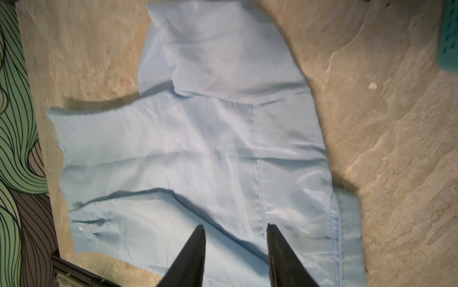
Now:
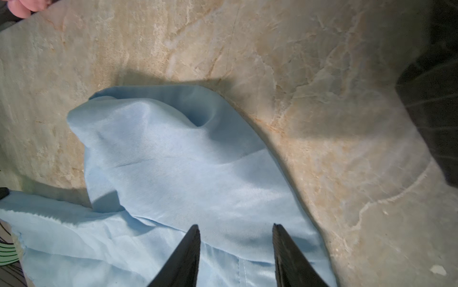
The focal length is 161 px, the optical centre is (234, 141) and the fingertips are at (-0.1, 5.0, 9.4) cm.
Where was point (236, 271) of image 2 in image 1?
[251, 114]
